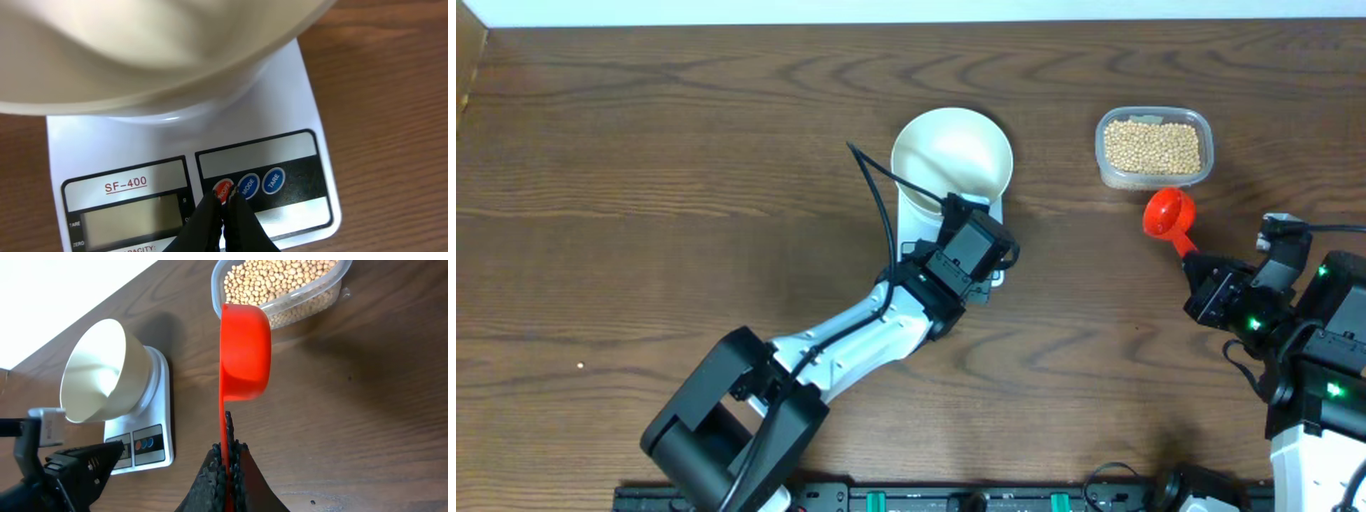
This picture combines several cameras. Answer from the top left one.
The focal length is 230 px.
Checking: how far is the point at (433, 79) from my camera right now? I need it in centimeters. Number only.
15.6

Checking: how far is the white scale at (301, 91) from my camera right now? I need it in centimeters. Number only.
13.0

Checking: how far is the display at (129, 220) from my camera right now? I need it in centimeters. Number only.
12.0

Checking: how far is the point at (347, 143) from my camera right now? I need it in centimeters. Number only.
14.7

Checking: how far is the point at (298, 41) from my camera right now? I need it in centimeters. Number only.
15.9

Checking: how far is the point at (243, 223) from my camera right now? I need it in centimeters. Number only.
6.8

